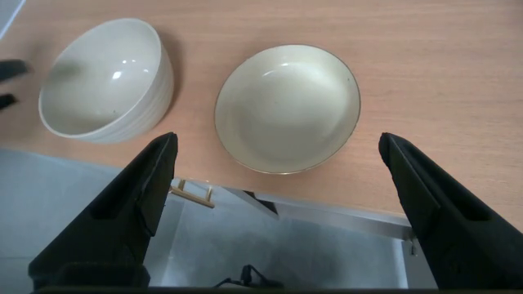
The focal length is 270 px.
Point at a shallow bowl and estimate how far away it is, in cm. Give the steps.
Pixel: (285, 106)
Opposite edges: (215, 109), (359, 109)
Size in pixels = 359 − 215 = 144 px
Physical size ≈ 16.1 cm
Distance = focal length × physical size ÷ size in pixels = 270 × 16.1 ÷ 144 = 30.2 cm
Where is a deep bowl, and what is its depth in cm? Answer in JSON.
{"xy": [103, 77], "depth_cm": 36.1}
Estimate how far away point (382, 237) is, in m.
0.92
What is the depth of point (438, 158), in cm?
24.6
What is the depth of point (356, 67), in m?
0.31
